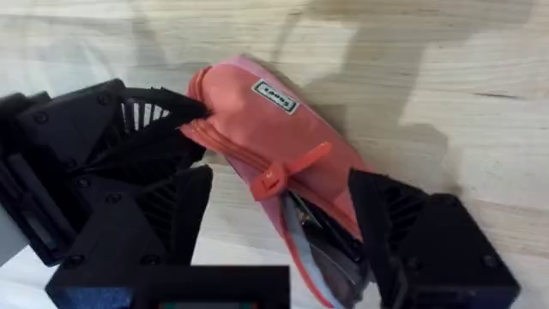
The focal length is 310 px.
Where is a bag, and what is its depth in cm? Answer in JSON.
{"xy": [288, 154], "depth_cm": 21.7}
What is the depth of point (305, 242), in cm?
21.8
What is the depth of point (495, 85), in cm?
24.4
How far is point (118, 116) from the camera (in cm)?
19.4
